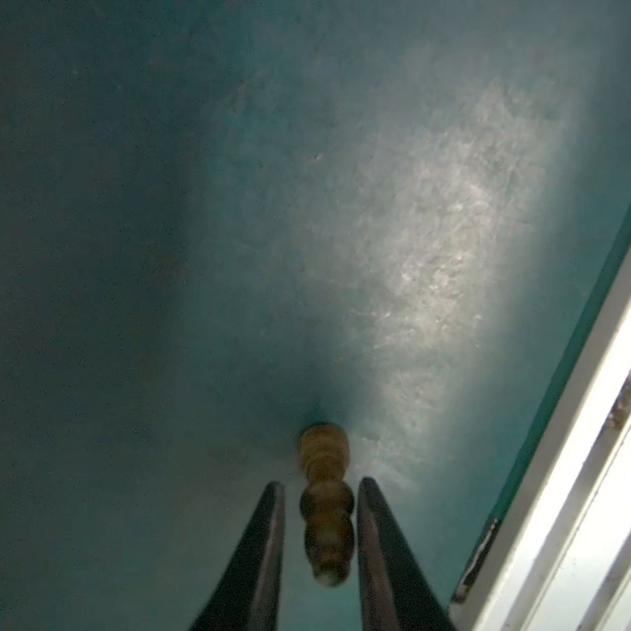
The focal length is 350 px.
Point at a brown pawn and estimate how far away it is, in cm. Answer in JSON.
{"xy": [323, 448], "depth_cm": 10.6}
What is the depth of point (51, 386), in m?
0.107
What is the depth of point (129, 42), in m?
0.089
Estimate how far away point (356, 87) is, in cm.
9.4
